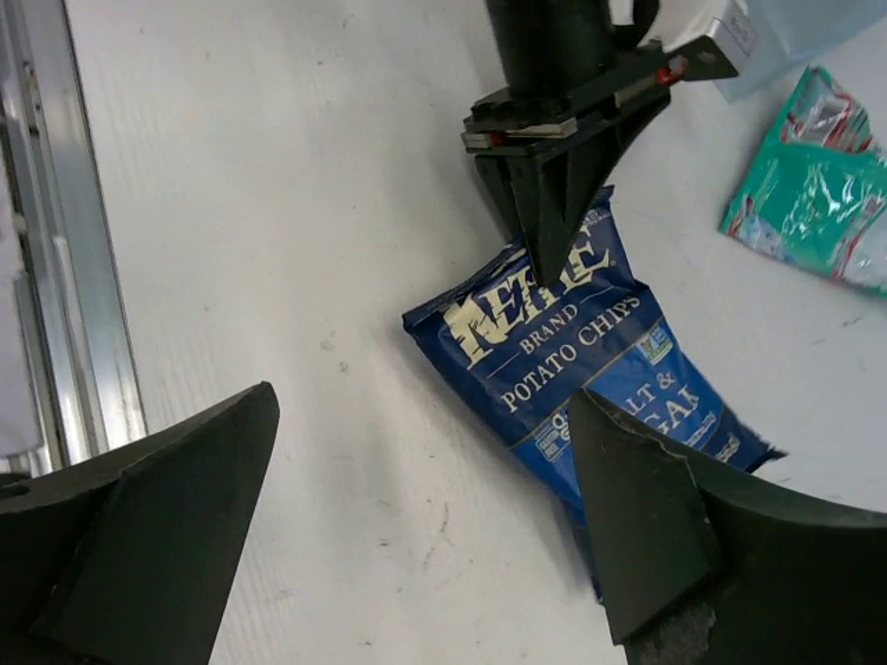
Is the robot's tool lined up with the dark blue packet @ (516, 345), allowing 5cm of error?
Answer:
no
Along the gripper's forward direction, how far do the fingertips have left to the dark blue packet @ (516, 345)? Tell me briefly.
Answer:
10.4cm forward.
